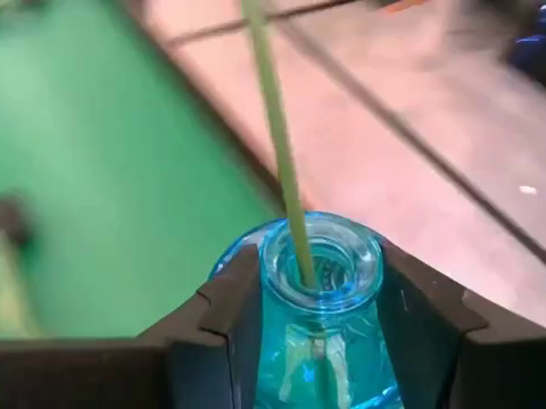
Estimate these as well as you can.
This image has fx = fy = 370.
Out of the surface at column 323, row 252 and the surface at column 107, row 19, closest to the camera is the surface at column 323, row 252.
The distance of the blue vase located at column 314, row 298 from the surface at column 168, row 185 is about 11.6 inches.
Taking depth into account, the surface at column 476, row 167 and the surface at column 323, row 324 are 74.4 inches apart.
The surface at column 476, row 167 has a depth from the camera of 67.7 inches.
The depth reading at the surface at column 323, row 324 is 3.7 inches.
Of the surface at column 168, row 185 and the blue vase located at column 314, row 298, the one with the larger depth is the surface at column 168, row 185.
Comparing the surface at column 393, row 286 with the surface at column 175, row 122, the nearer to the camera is the surface at column 393, row 286.
